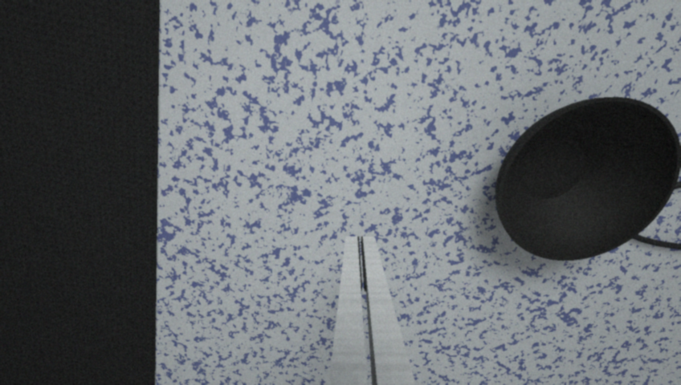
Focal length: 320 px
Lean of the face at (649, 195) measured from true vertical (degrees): 21
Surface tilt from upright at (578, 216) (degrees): 46
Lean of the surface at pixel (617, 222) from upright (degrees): 28
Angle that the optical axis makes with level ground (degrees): 68
